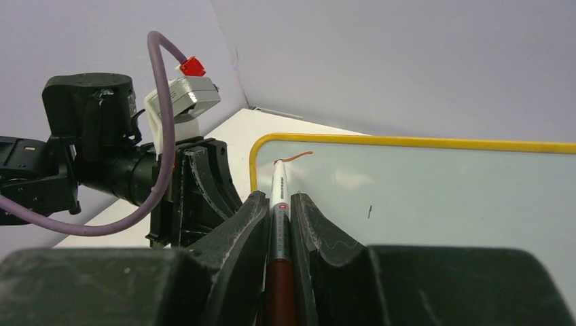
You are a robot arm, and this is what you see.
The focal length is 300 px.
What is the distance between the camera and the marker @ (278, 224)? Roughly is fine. 12 centimetres
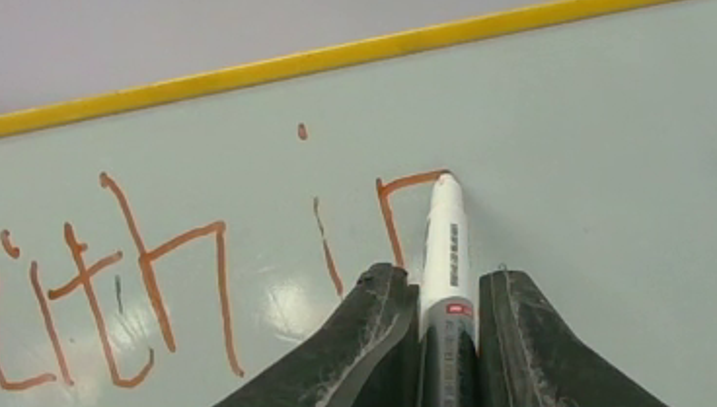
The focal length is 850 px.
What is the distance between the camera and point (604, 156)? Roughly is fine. 22 centimetres
